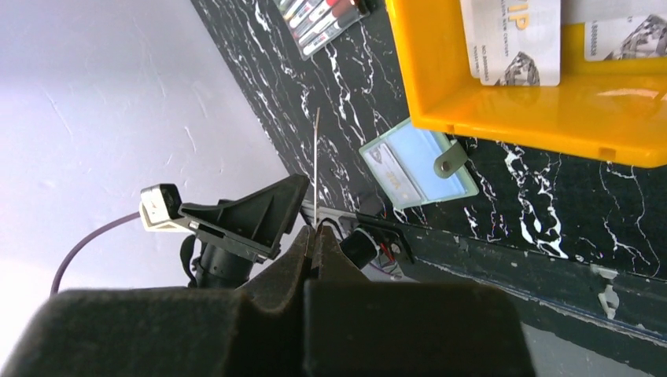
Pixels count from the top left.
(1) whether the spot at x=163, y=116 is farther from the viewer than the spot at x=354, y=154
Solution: Yes.
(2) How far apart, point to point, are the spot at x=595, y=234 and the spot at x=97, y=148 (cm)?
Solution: Approximately 80.1cm.
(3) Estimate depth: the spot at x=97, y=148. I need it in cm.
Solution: Approximately 67.2cm.
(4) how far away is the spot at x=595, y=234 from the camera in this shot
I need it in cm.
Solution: Approximately 27.5cm.
